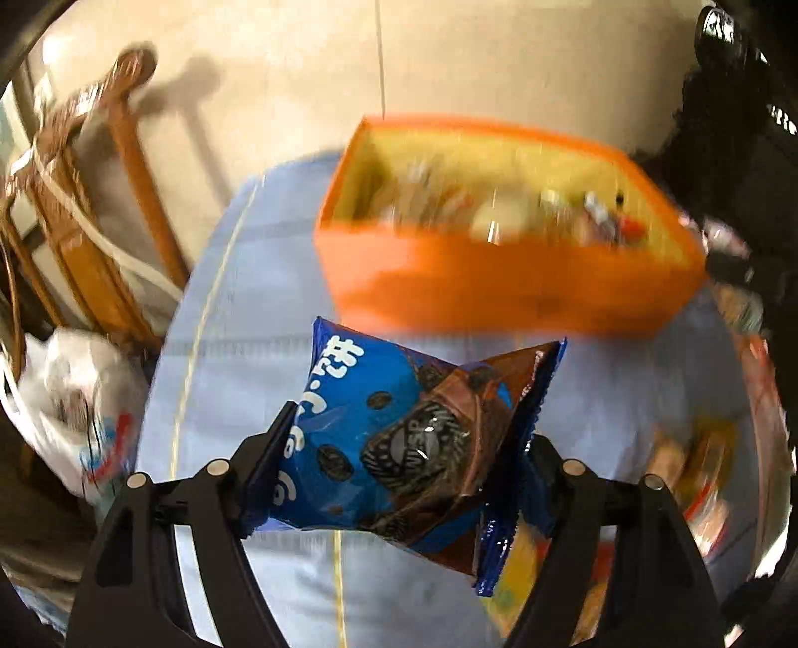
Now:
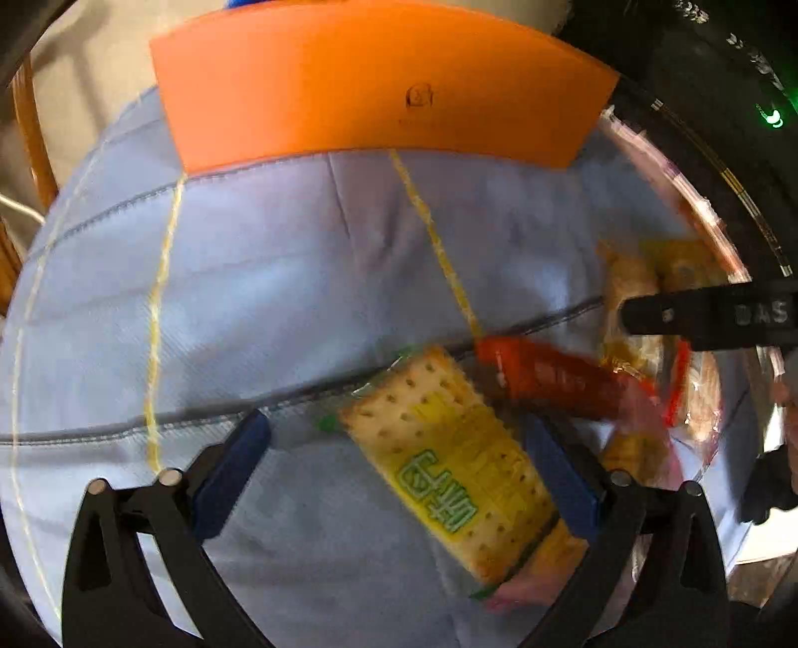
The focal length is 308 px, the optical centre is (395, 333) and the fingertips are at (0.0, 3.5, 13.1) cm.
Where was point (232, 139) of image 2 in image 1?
[391, 315]
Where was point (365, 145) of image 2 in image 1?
[491, 326]
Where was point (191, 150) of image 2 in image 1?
[349, 316]
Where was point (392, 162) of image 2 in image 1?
[512, 336]
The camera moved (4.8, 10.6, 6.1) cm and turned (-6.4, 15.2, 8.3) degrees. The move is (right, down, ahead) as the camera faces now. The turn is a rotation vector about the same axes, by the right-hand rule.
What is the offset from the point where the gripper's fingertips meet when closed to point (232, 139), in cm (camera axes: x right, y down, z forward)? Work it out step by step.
In image 1: (391, 315)
Lens distortion: too large to triangulate
Estimated depth: about 16.4 cm
Right of the camera: about -11.7 cm
Down from the camera: about -13.8 cm
Offset = (right, down, depth) - fingertips = (-11.7, -13.8, 16.4) - (0.0, 3.5, 13.1) = (-11.7, -17.3, 3.3) cm
Would the fingertips close on that exact spot? no
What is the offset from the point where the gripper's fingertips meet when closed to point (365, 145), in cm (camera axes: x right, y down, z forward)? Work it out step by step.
In image 1: (491, 326)
Lens distortion: too large to triangulate
Estimated depth: about 20.1 cm
Right of the camera: about -2.3 cm
Down from the camera: about -14.2 cm
Offset = (right, down, depth) - fingertips = (-2.3, -14.2, 20.1) - (0.0, 3.5, 13.1) = (-2.3, -17.7, 7.0) cm
Would the fingertips close on that exact spot? no
